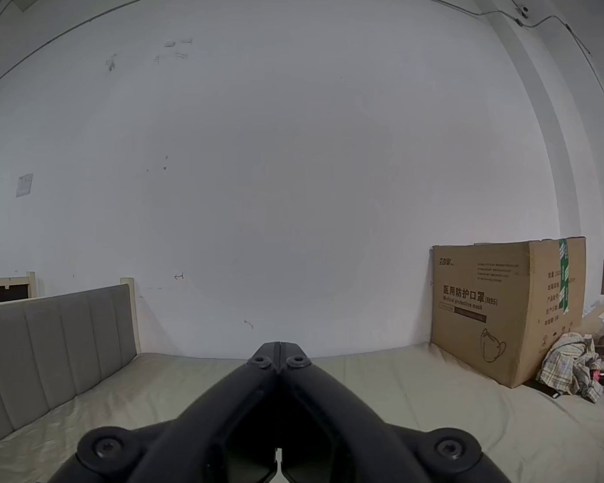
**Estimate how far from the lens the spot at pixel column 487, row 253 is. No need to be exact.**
31 inches

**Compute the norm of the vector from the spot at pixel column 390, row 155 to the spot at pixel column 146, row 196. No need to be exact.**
50 inches

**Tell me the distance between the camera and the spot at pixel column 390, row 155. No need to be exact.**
47 inches

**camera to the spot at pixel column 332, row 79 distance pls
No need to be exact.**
47 inches

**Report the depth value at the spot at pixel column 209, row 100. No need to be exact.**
45 inches

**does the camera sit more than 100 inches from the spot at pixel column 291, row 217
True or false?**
false

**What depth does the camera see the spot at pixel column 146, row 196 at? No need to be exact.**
43 inches

